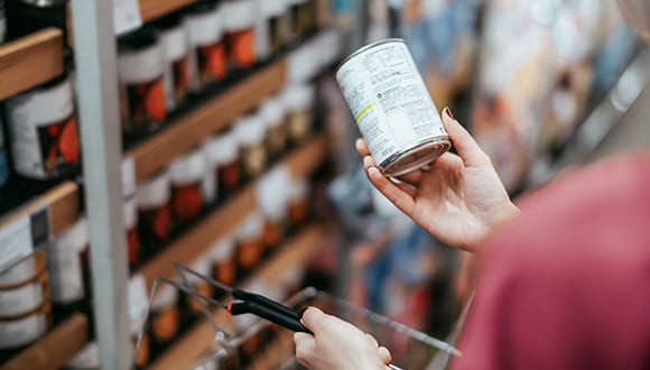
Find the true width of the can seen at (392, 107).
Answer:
6.5 cm
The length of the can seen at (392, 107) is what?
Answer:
11.1 cm
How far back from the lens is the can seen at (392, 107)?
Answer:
105.9 cm
